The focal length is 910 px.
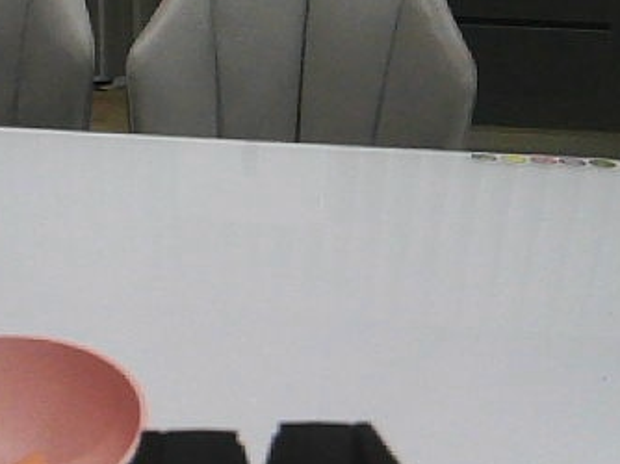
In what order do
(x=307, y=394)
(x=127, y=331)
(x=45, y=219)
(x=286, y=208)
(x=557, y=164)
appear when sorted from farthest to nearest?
1. (x=557, y=164)
2. (x=286, y=208)
3. (x=45, y=219)
4. (x=127, y=331)
5. (x=307, y=394)

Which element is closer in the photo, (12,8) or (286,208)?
(286,208)

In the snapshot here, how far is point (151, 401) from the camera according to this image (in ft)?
1.539

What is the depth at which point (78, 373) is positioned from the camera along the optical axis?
15.73 inches

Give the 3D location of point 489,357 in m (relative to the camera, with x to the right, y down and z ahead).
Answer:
(0.103, 0.073, 0.539)

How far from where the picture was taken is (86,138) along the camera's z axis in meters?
0.885

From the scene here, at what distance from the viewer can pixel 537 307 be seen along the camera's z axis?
1.983 ft

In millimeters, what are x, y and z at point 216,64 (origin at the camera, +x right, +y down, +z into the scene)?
(-131, -235, 1275)

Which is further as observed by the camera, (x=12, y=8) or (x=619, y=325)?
(x=12, y=8)

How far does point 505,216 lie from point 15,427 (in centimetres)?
46.5

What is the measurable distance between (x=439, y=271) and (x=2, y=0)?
35.92 inches

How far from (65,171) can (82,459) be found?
43.4 cm

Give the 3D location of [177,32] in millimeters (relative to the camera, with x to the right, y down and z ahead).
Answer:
(-179, -269, 1228)

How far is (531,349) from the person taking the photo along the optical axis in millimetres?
549

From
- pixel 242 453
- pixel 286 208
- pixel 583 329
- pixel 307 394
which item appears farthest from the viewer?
pixel 286 208

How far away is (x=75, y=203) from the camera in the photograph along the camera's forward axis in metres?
0.720

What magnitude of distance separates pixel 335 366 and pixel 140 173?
0.347m

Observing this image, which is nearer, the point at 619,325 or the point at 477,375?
the point at 477,375

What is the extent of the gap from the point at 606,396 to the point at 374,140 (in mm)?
809

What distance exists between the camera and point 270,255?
25.71 inches

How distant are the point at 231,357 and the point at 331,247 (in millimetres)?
175

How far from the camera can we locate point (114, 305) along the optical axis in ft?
1.854

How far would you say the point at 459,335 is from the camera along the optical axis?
22.06 inches
